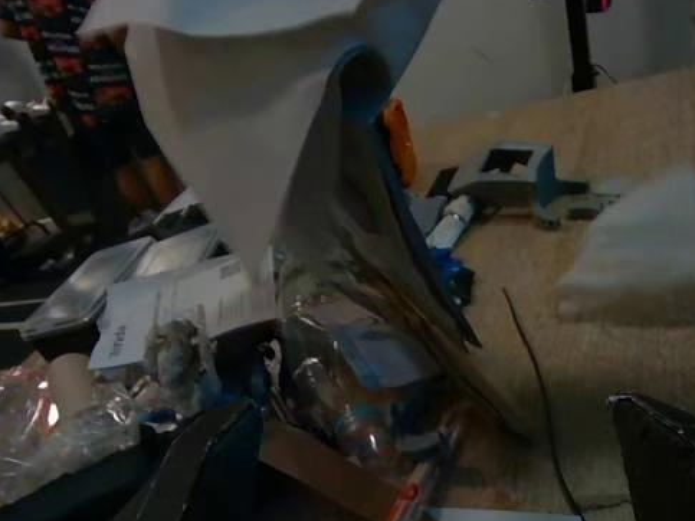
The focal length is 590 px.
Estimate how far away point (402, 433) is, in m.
0.312
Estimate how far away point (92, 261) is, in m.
0.618
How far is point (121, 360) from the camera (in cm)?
39.4
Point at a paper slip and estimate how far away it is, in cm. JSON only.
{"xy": [238, 298], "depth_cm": 41.7}
